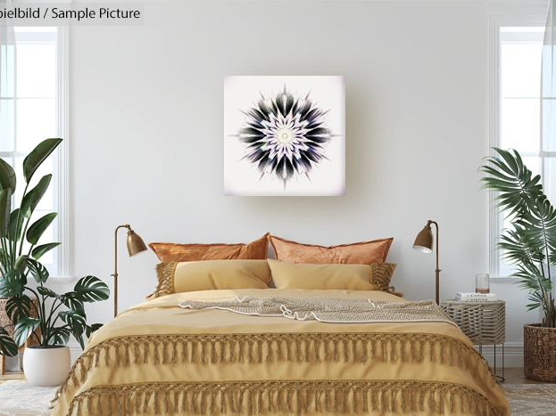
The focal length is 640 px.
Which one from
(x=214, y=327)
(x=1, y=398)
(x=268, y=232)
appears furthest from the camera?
(x=268, y=232)

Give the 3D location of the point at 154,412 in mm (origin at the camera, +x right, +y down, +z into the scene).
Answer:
(-558, 930, 2898)

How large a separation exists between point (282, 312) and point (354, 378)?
23.2 inches

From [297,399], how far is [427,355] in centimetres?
64

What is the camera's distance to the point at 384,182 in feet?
17.2

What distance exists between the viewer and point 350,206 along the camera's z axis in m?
5.25

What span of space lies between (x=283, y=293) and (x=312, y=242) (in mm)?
1162

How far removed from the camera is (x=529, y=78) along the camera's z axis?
535 cm

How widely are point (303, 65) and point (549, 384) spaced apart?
307 cm

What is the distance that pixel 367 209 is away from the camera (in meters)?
5.25

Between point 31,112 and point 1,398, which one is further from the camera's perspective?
point 31,112

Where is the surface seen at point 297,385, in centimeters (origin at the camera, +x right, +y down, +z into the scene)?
(9, 81, 293)

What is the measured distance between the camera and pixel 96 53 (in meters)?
5.25

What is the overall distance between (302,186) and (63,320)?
2058mm

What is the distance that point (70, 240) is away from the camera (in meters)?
5.21

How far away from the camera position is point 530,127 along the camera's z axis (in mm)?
5331

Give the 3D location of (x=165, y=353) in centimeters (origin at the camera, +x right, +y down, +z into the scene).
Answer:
(-53, 69, 302)

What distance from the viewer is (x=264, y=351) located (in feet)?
9.92

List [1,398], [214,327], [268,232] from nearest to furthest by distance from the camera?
1. [214,327]
2. [1,398]
3. [268,232]

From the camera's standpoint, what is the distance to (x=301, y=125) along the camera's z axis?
203 inches

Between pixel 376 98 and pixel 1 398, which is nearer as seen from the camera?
pixel 1 398

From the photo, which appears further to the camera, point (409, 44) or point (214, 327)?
point (409, 44)

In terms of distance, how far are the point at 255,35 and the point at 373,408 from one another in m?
3.37
